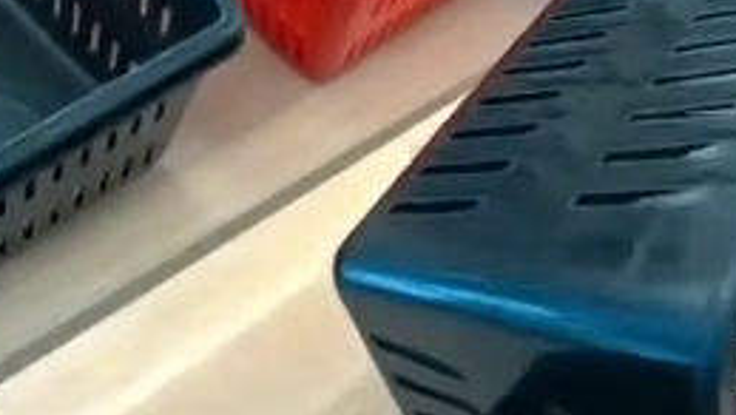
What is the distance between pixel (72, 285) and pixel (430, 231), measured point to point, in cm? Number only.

16

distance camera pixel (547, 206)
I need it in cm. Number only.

10

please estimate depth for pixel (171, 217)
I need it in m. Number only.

0.26

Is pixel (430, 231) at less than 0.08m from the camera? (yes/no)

No

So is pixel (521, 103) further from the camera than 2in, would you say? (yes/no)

Yes

